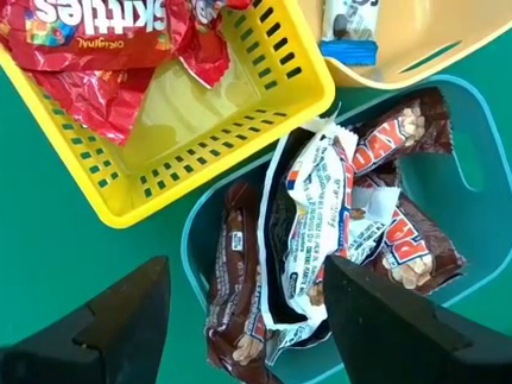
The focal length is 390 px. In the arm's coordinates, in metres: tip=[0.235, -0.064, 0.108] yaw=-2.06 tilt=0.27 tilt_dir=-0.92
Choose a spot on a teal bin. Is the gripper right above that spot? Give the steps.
Teal bin: at (461, 186)
Where the gripper would land: (216, 237)
Offset right in the image ≈ 0.131 m
Offset up in the image ≈ 0.022 m
Image right, in the arm's axes = (cos(yaw), sin(yaw)) = (cos(-2.06), sin(-2.06)) = (-0.470, -0.883)
Image up, in the arm's axes = (-sin(yaw), cos(yaw)) = (0.883, -0.470)
Move = offset right × image right + offset up × image up = 0.131 × (-0.470, -0.883) + 0.022 × (0.883, -0.470) = (-0.042, -0.126) m
Target = tip + move = (0.235, -0.064) + (-0.042, -0.126) = (0.193, -0.190) m
Distance to move = √((-0.042)² + (-0.126)²) = 0.133 m
Lined up (within 0.02 m)? 0.133 ≥ 0.02, so no
